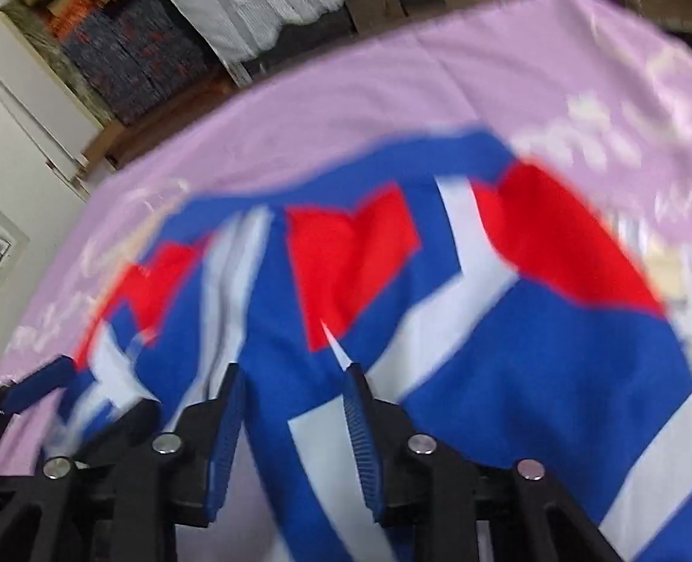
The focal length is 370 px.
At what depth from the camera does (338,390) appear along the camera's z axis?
114 mm

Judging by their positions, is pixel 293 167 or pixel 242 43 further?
pixel 242 43

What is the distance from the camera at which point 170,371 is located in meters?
0.14

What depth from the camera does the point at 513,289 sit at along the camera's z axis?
4.68 inches

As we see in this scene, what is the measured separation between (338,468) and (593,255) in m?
0.11

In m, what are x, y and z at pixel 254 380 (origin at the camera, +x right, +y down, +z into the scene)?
(-0.031, 0.035, 0.122)

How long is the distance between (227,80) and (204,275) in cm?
122.3

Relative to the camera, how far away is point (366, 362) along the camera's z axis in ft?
0.38

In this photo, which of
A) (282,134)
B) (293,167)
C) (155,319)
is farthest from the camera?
(282,134)

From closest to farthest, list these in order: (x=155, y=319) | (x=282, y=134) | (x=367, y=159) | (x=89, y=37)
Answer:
(x=155, y=319) < (x=367, y=159) < (x=282, y=134) < (x=89, y=37)

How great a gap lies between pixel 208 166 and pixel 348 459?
34.8 cm

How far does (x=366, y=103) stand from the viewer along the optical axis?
30.4 centimetres

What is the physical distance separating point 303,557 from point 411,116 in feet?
0.91

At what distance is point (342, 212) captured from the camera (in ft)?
0.53

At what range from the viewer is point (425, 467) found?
7.1 cm

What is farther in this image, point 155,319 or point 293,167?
point 293,167

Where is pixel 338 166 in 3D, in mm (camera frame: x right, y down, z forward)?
(-3, -59, 186)

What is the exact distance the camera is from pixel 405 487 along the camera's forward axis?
0.07 metres

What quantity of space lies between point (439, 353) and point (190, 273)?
4.47 inches

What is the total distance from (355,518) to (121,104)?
1648mm

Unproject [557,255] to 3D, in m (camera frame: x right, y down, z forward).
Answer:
(0.078, -0.009, 0.118)

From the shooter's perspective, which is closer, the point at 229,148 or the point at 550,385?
the point at 550,385

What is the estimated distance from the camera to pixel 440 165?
0.538 feet
